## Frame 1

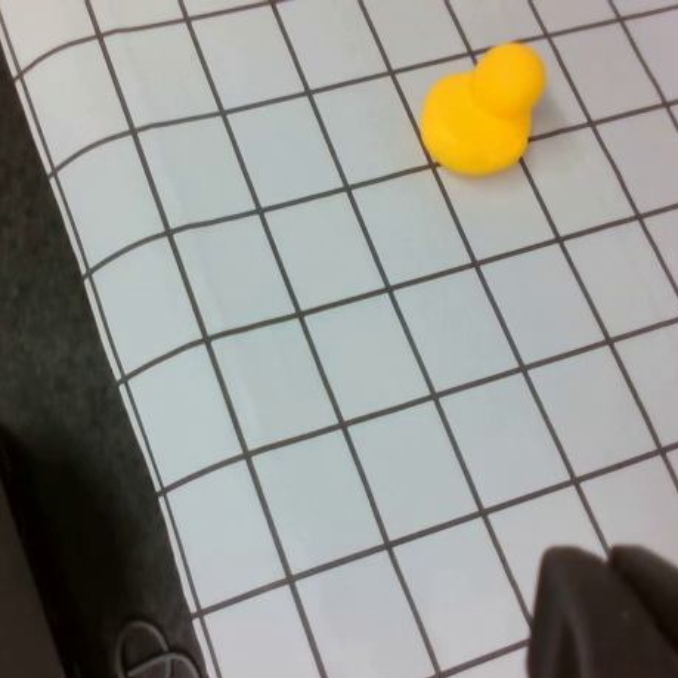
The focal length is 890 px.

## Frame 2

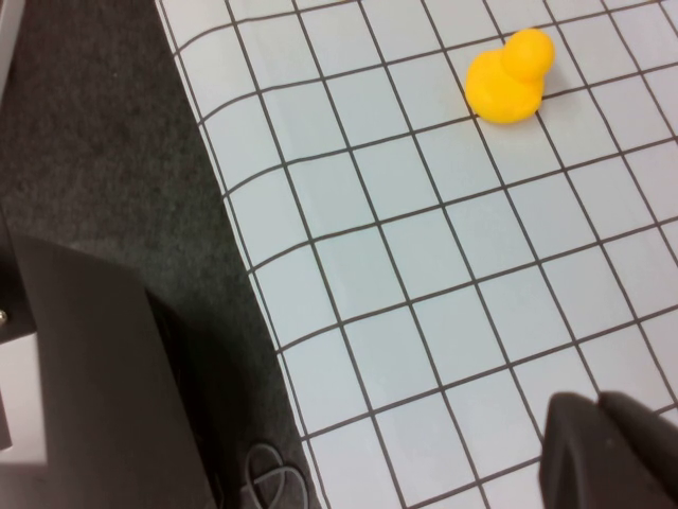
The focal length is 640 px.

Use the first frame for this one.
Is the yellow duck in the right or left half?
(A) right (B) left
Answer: A
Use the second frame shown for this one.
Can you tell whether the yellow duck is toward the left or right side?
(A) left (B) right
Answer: B
